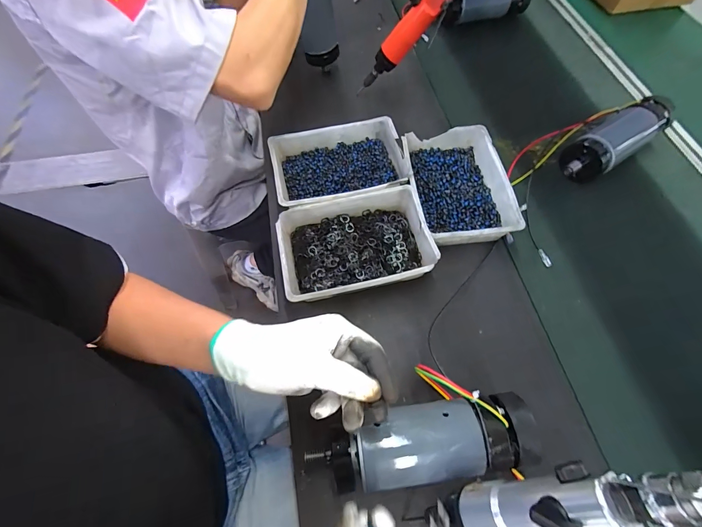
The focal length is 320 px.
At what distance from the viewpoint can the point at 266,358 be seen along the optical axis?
0.291m

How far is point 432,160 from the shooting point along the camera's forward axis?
552mm

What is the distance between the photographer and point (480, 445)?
0.319 m

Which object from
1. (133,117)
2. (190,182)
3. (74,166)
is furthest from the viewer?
(74,166)

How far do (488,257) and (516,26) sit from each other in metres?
0.632

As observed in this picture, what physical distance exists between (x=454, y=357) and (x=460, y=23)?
78.7 centimetres

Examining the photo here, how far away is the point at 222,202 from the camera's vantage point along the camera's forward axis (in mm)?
691

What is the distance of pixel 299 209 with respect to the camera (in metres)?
0.461

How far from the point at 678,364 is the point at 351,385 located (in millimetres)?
438

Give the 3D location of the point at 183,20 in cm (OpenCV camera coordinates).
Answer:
(-19.8, -28.8, 38.4)

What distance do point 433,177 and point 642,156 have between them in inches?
15.85

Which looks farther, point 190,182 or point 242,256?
point 242,256

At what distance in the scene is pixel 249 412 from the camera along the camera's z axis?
521 mm

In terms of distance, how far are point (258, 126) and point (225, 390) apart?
0.583m

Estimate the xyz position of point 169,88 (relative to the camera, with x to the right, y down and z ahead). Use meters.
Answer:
(-0.232, -0.224, 0.415)

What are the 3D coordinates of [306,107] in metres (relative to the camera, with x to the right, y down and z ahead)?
(-0.101, -0.354, 0.738)

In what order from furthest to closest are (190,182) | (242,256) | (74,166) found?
(74,166) > (242,256) > (190,182)

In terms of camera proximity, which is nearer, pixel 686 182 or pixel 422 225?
pixel 422 225

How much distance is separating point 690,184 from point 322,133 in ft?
2.125

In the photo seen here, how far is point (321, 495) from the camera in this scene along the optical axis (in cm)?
34.4

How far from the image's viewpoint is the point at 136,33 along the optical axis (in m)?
0.370

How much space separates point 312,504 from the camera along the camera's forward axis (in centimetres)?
34.1

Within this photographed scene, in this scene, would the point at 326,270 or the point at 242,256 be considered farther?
the point at 242,256
